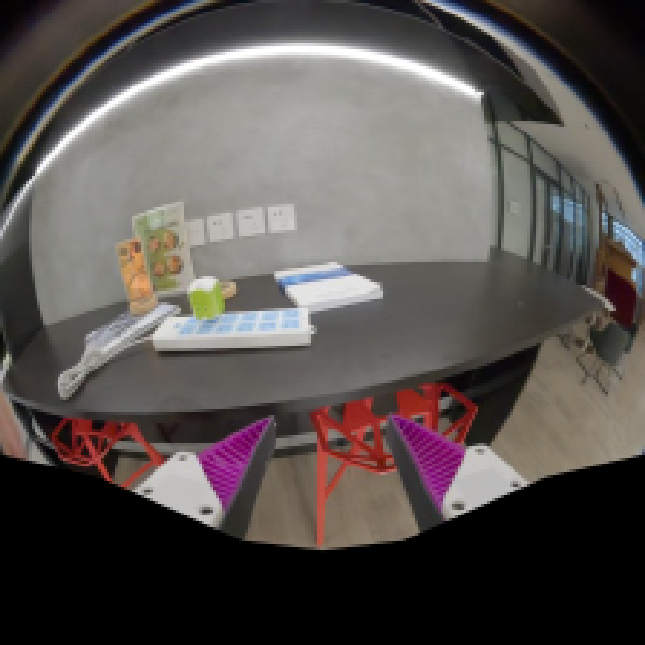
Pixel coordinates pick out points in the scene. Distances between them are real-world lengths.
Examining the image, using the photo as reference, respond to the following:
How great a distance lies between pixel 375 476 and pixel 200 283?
1.331m

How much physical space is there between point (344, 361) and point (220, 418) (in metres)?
0.211

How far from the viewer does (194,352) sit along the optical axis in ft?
1.438

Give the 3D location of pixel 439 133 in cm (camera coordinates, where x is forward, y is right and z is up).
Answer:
(71.8, 47.3, 76.5)

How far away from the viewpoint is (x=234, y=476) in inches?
3.53

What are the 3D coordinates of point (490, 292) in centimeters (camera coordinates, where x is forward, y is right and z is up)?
(64.6, 51.6, 9.1)

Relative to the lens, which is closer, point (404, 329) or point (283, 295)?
point (404, 329)

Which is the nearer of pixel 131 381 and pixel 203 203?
pixel 131 381

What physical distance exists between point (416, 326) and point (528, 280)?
726 millimetres

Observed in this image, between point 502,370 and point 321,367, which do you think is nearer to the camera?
point 321,367

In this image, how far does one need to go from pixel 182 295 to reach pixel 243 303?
28.4cm

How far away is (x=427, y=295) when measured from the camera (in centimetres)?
63.1

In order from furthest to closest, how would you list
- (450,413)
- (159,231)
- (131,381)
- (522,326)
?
(450,413), (159,231), (522,326), (131,381)

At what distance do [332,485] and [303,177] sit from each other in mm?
1115

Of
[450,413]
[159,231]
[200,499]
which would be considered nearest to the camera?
[200,499]

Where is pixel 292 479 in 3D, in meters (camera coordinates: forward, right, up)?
(1.204, -0.172, -0.882)

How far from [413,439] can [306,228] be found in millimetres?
795

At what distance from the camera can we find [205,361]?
41.1cm

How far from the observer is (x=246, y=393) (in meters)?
0.342

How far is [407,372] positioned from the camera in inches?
14.31

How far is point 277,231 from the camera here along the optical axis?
794mm

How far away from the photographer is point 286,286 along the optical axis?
67.1 centimetres

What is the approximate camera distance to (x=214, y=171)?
2.152 feet
